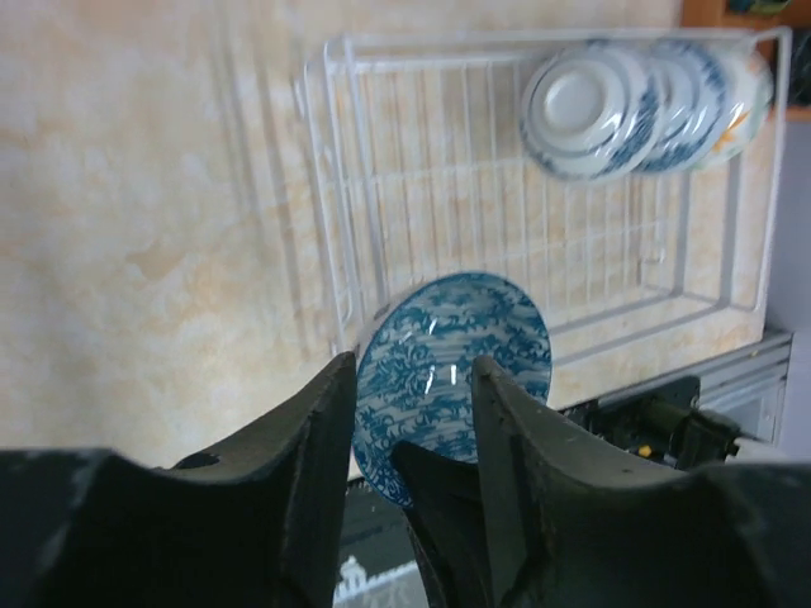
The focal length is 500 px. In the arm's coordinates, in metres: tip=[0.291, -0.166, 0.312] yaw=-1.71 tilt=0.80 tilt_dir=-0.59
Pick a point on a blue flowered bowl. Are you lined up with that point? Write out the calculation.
Blue flowered bowl: pixel (421, 348)
Spot straight below the gripper: (275, 274)
Error right in the picture ≈ 0.042 m
Error up in the picture ≈ -0.021 m
Picture right, in the arm's axes = (cos(yaw), sin(yaw)) = (cos(-1.71), sin(-1.71)) = (-0.139, -0.990)
Picture up, in the arm's axes = (-sin(yaw), cos(yaw)) = (0.990, -0.139)
Move = error right × picture right + error up × picture up = 0.042 × (-0.139, -0.990) + (-0.021) × (0.990, -0.139) = (-0.027, -0.039) m
Goal = tip + move = (0.291, -0.166) + (-0.027, -0.039) = (0.264, -0.205) m
Length of the move = √((-0.027)² + (-0.039)²) = 0.047 m
Lined up (within 0.02 m)? 0.047 ≥ 0.02, so no
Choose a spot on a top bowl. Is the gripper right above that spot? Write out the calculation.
Top bowl: pixel (592, 120)
Spot straight below the gripper: (275, 274)
Error right in the picture ≈ 0.216 m
Error up in the picture ≈ 0.115 m
Picture right, in the arm's axes = (cos(yaw), sin(yaw)) = (cos(-1.71), sin(-1.71)) = (-0.139, -0.990)
Picture up, in the arm's axes = (-sin(yaw), cos(yaw)) = (0.990, -0.139)
Move = error right × picture right + error up × picture up = 0.216 × (-0.139, -0.990) + 0.115 × (0.990, -0.139) = (0.084, -0.230) m
Goal = tip + move = (0.291, -0.166) + (0.084, -0.230) = (0.375, -0.396) m
Length of the move = √(0.084² + (-0.230)²) = 0.245 m
Lined up (within 0.02 m)? 0.245 ≥ 0.02, so no
